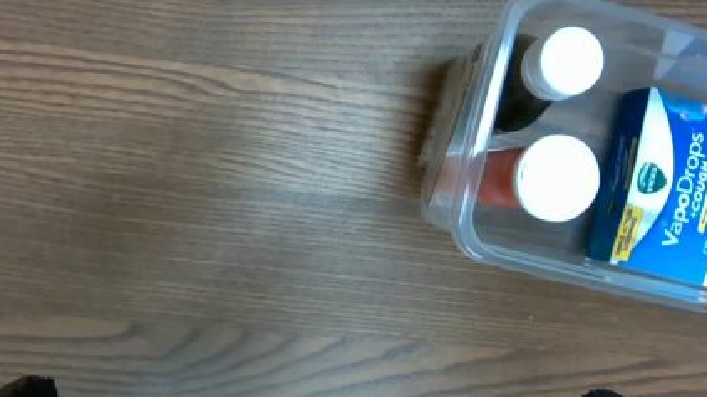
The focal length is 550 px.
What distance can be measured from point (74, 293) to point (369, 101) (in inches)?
8.54

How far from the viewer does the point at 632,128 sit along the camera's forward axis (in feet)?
1.169

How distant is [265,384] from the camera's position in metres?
0.343

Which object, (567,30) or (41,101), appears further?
(41,101)

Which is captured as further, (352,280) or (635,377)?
(635,377)

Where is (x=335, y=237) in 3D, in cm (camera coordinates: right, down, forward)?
(-1.2, 2.5, 34.7)

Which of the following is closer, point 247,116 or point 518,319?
point 247,116

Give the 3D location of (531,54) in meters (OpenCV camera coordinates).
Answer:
(0.077, -0.063, 0.245)

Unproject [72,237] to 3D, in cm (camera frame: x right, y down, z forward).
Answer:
(-16.9, 2.3, 31.6)

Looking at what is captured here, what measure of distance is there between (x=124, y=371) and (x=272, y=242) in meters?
0.122

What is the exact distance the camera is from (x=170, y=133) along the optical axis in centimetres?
32.4

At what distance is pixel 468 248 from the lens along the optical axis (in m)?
0.269

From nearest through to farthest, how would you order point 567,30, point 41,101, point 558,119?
point 567,30
point 41,101
point 558,119

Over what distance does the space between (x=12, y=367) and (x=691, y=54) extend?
419 millimetres

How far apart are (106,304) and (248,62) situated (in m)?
0.172

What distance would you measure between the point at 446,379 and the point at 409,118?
175 millimetres

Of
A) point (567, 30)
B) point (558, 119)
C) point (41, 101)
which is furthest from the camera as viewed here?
point (558, 119)

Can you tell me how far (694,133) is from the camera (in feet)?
1.156

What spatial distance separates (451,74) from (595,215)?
0.136m

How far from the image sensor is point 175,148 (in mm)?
325

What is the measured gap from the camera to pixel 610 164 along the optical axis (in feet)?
1.210

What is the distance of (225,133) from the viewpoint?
0.330 metres

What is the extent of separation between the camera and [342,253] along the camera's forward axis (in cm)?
34.8
